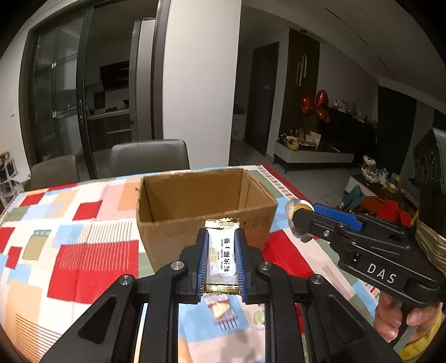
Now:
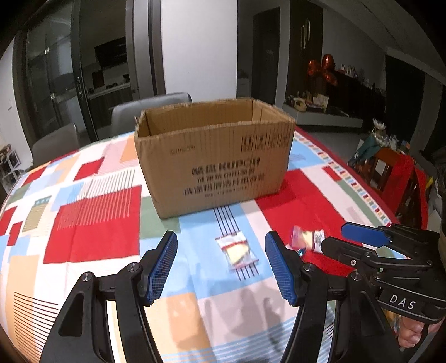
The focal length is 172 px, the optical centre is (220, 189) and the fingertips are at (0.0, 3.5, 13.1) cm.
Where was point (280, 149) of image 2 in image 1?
[262, 227]
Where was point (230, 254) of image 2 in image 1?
[214, 310]
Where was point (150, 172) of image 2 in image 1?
[150, 248]
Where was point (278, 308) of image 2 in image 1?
[252, 350]
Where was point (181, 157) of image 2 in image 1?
[176, 238]
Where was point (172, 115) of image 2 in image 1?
[168, 183]
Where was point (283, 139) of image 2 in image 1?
[265, 219]
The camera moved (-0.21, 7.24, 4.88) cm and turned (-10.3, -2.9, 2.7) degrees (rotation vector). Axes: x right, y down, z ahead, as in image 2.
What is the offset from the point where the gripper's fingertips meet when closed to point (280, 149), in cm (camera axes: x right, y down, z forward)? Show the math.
Same point in image 1: (262, 227)
Lens distortion: too large to triangulate
Estimated depth ≈ 25.3 cm
Right of the camera ≈ 9.4 cm
Down from the camera ≈ -6.3 cm
From the fingertips = (right, down, depth) - fingertips = (9.4, -6.3, 25.3) - (0.0, 3.5, 13.1) = (9.4, -9.8, 12.2) cm
Would closing now pinch that exact spot? no
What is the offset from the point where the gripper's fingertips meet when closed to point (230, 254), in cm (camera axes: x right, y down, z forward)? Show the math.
Same point in image 1: (214, 310)
Lens distortion: too large to triangulate
Estimated depth ≈ 23.0 cm
Right of the camera ≈ 1.3 cm
Down from the camera ≈ 9.0 cm
From the fingertips = (right, down, depth) - fingertips = (1.3, 9.0, 23.0) - (0.0, 3.5, 13.1) = (1.3, 5.5, 9.9) cm
Would closing now pinch that exact spot? no
